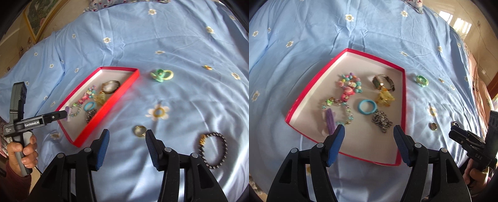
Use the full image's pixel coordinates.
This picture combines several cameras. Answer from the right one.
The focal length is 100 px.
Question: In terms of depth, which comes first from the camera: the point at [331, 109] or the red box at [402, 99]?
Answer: The point at [331, 109].

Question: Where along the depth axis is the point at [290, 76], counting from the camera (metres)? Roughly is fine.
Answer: 0.21 meters.

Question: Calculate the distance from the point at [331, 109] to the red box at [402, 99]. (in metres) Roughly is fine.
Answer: 0.18 meters.

